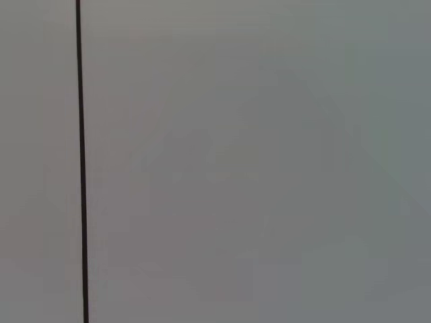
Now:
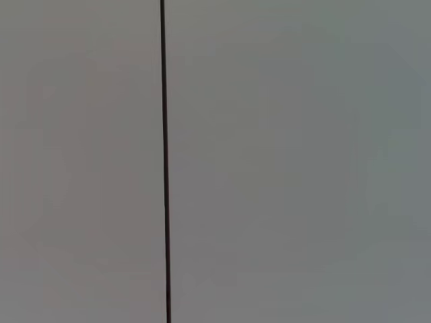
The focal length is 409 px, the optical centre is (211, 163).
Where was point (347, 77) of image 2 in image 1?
[270, 151]
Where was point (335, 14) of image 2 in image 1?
[255, 91]
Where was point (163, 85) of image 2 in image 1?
[81, 162]
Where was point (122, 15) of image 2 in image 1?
[38, 92]
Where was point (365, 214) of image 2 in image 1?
[295, 289]
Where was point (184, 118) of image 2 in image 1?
[104, 196]
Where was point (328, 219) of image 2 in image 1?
[258, 296]
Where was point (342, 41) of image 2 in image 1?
[263, 116]
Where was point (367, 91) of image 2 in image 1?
[289, 165]
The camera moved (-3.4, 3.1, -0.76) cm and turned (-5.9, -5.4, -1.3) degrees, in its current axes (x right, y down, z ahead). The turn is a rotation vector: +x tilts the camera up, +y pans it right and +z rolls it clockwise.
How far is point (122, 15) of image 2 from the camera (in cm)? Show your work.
In image 1: (38, 92)
Lens distortion: small
Without the rotation = (38, 92) rotated by (5.9, 5.4, 1.3) degrees = (80, 47)
Parallax in x = 80 − 122 = -42 px
Pixels from centre = 80 − 211 = -131 px
Depth = (focal length × move right − pixels from centre × move ahead) ÷ parallax = (409 × (-3.4) − (-131) × (-0.76)) ÷ (-42) = (-1390.6 − 99.56) ÷ (-42) = -1490.16 ÷ (-42) = 35.5 cm
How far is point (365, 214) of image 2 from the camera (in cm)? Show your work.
In image 1: (295, 289)
Lens distortion: small
Without the rotation = (295, 289) rotated by (5.9, 5.4, 1.3) degrees = (331, 249)
Parallax in y = 249 − 214 = 35 px
Pixels from centre = 249 − 163 = 86 px
Depth = (focal length × move down − pixels from centre × move ahead) ÷ parallax = (409 × 3.1 − 86 × (-0.76)) ÷ 35 = (1267.9 − (-65.36)) ÷ 35 = 1333.26 ÷ 35 = 38.1 cm
